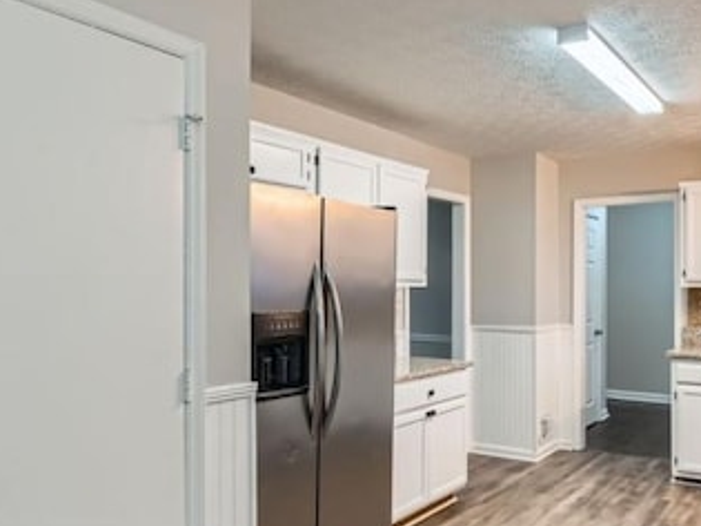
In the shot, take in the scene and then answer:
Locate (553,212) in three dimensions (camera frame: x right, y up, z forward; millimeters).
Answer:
(1705, 420, 5231)

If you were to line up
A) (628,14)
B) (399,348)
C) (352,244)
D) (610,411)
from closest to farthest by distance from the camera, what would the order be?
1. (628,14)
2. (352,244)
3. (399,348)
4. (610,411)

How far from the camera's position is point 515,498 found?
4024 millimetres

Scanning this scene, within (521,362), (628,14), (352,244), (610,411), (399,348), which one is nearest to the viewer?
(628,14)

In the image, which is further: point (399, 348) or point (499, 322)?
point (499, 322)

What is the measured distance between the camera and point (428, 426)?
3706mm

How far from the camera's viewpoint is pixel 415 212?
3.97 m

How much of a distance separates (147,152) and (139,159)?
0.12 ft

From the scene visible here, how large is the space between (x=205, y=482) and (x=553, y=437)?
3.73m

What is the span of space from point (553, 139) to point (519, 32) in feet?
6.44

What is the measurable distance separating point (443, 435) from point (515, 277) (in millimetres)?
1716

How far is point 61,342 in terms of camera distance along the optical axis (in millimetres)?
1814

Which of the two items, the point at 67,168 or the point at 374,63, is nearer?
the point at 67,168

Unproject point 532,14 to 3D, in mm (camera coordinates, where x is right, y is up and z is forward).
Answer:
(730, 978, 2510)

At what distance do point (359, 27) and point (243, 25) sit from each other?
672 millimetres

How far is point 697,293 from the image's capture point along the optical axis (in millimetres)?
4521

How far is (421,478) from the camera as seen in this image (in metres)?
3.66

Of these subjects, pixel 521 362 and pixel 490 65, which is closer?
pixel 490 65

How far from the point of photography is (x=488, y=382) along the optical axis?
5.14 metres

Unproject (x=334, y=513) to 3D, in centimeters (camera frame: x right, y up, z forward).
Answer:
(-4, -104, 274)

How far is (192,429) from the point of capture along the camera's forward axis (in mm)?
2075

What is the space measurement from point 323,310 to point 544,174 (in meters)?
3.07

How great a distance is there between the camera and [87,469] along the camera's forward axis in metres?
1.85
